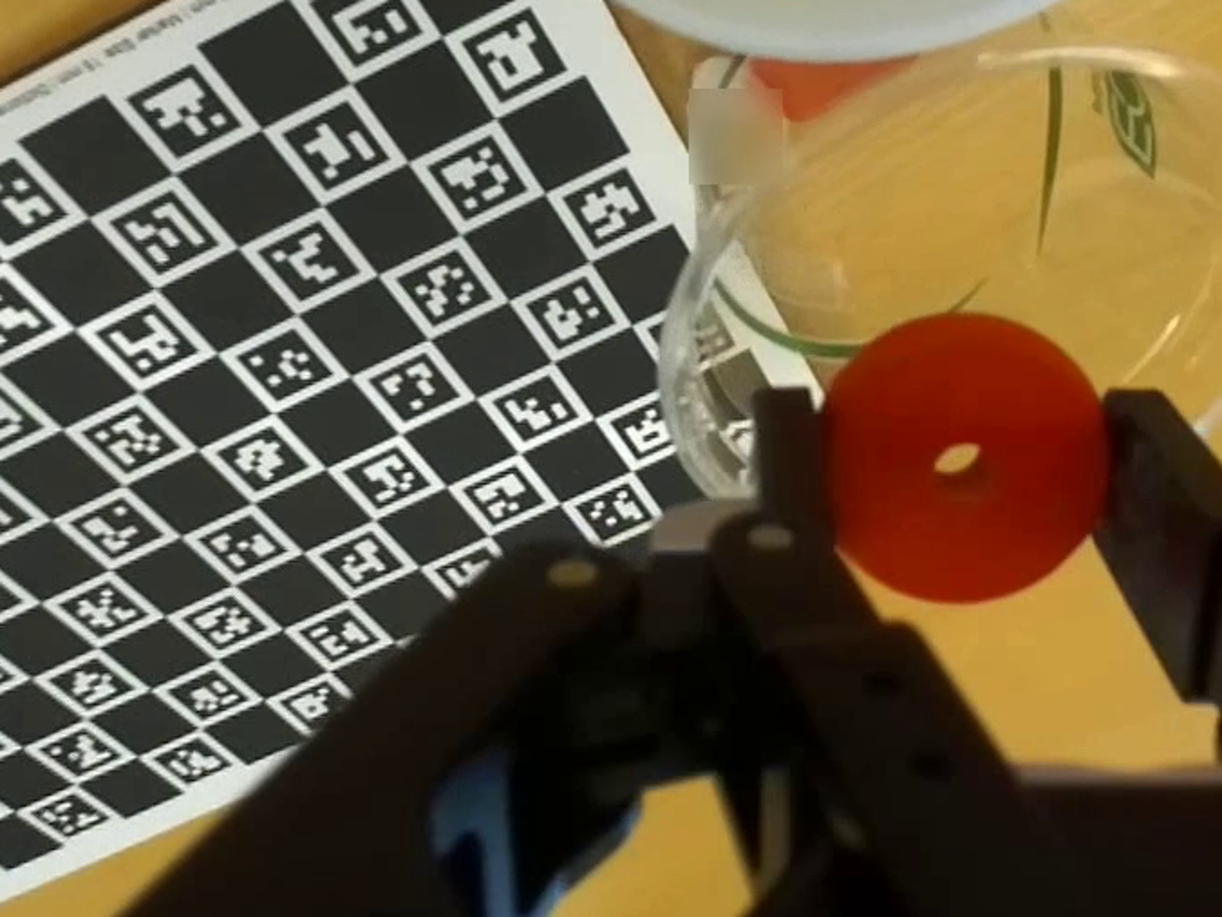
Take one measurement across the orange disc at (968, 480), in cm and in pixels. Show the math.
Physical span ≈ 3.7 cm
Endpoints: (960, 313), (974, 604)
Span in the image = √((974 - 960)² + (604 - 313)²) = 291 px
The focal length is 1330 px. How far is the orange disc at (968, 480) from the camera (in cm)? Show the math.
Distance from the camera = focal length × physical span / span in the image = 1330 × 3.7 / 291 = 16.9 cm
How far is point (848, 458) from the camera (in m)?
0.16
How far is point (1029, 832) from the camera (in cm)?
7.9
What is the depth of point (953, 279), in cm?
30.9
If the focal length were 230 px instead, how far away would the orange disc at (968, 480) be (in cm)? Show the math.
Distance from the camera = focal length × physical span / span in the image = 230 × 3.7 / 291 = 2.9 cm
